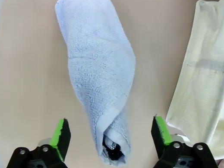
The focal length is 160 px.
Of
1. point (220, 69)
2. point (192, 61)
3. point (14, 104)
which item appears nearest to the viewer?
point (220, 69)

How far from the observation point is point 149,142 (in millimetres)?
330

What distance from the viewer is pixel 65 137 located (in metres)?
0.12

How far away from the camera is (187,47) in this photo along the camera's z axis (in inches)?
10.92

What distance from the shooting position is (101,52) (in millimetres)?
149

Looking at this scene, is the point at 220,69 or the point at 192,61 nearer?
the point at 220,69

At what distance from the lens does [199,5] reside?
0.829 feet

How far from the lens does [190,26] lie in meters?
0.27

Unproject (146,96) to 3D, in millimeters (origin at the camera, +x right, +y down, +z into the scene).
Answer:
(68, 25, 300)

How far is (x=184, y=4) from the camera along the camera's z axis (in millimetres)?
258

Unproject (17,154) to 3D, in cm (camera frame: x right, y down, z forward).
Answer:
(-6.3, 4.8, 8.4)

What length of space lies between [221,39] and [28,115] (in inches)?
14.84

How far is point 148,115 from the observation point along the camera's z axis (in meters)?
0.31

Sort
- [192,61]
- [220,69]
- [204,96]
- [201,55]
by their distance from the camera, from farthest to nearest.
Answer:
1. [192,61]
2. [201,55]
3. [204,96]
4. [220,69]

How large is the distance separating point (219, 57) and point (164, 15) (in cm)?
12.9

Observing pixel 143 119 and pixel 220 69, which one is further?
pixel 143 119

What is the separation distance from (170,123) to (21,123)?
12.52 inches

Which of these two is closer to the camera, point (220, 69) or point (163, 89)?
point (220, 69)

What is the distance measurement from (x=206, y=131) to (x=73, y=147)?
0.26 meters

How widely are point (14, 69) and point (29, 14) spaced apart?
110 millimetres

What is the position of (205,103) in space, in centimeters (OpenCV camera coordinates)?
(14.0, 3.0, 20.3)

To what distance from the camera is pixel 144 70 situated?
0.936 ft

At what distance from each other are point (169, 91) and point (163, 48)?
0.09 metres
